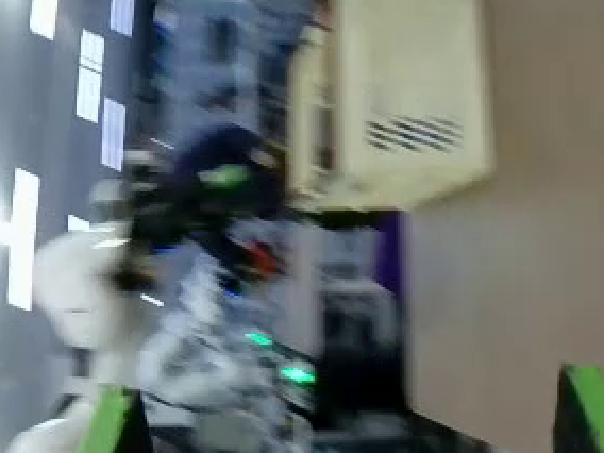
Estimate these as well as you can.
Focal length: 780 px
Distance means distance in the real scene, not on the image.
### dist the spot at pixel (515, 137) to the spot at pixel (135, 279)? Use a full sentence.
Measured in 3D, the distance from the spot at pixel (515, 137) to the spot at pixel (135, 279) is 534 mm.

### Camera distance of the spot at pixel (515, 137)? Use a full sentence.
In camera coordinates, the spot at pixel (515, 137) has a depth of 966 mm.

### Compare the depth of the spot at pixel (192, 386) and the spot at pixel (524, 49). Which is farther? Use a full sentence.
Out of the spot at pixel (192, 386) and the spot at pixel (524, 49), the one further from the camera is the spot at pixel (192, 386).

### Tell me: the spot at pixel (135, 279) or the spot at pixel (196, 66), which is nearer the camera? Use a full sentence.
Between the spot at pixel (135, 279) and the spot at pixel (196, 66), the one closer to the camera is the spot at pixel (135, 279).

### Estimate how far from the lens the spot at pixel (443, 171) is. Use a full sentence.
Seen from the camera, the spot at pixel (443, 171) lies at a depth of 966 mm.

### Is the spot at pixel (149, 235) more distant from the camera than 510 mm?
yes

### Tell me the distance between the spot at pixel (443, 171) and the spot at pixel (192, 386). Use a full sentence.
The straight-line distance between the spot at pixel (443, 171) and the spot at pixel (192, 386) is 2299 mm.

